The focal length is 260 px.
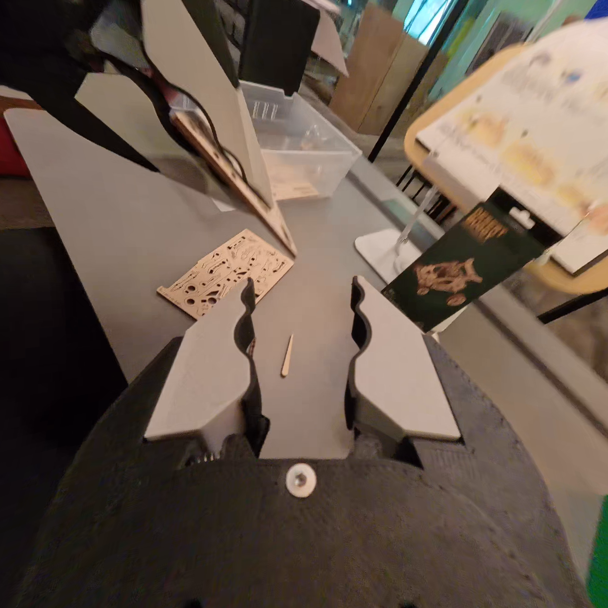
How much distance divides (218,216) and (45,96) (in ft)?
0.895

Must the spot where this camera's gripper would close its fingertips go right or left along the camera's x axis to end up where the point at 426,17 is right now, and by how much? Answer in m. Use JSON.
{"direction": "right", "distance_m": 1.845}

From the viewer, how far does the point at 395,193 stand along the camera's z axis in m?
0.710

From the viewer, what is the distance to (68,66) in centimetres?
10.8

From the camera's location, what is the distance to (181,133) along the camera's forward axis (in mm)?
127

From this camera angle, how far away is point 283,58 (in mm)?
550

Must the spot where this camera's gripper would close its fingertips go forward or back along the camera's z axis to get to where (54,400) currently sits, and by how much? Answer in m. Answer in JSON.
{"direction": "forward", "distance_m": 0.044}

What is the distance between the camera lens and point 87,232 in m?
0.284

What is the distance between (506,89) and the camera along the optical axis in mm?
373

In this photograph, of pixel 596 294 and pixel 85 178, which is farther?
pixel 596 294

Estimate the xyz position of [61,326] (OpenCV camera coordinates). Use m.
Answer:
(-0.216, 0.020, 0.228)

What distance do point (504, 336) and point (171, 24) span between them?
2.099ft

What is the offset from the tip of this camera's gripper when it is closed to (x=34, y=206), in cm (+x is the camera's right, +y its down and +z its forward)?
(-99.7, -34.4, 79.0)

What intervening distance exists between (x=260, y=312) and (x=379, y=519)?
0.916 feet

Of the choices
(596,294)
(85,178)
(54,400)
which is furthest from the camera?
(596,294)

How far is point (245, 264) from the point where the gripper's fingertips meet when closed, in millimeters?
212

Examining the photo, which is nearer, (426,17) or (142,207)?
(142,207)

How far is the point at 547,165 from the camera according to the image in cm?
34.2

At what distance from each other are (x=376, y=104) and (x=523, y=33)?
152.5 centimetres

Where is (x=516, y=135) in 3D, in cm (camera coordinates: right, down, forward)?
(29.9, -23.7, 35.9)

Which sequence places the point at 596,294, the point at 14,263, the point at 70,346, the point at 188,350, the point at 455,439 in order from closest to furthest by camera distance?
the point at 455,439
the point at 188,350
the point at 70,346
the point at 14,263
the point at 596,294

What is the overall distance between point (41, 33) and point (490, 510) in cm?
20.6

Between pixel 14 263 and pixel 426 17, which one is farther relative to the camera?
pixel 426 17

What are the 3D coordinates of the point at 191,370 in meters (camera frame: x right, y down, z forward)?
(-0.034, 0.020, 0.077)

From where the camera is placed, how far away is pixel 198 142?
0.421 feet

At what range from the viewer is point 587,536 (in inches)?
12.50

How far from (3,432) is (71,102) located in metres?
0.216
